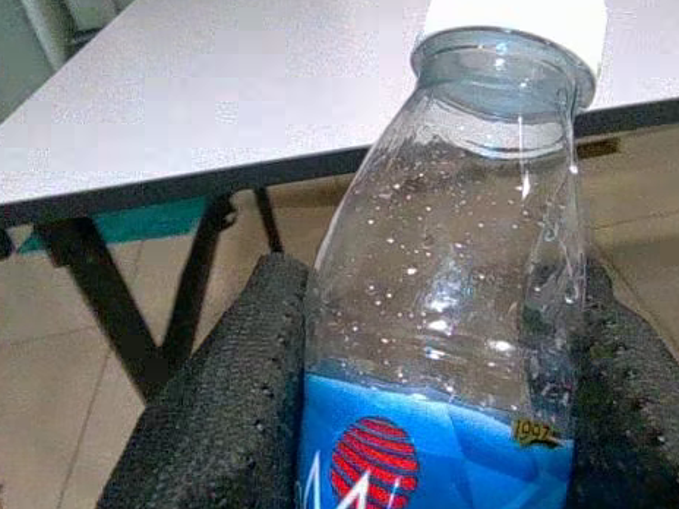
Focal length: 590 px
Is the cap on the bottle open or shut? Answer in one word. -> Shut
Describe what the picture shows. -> Two dark, textured gripper fingers are around a clear plastic bottle with a white cap and a blue label, in front of a white table on a tiled floor.
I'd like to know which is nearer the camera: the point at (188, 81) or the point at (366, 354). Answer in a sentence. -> For the point at (188, 81) versus the point at (366, 354), closer to the camera is the point at (366, 354).
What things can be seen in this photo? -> Bottle, table, gripper fingers, tiled floor
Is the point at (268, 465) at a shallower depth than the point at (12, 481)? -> Yes
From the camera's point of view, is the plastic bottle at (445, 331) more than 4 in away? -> No
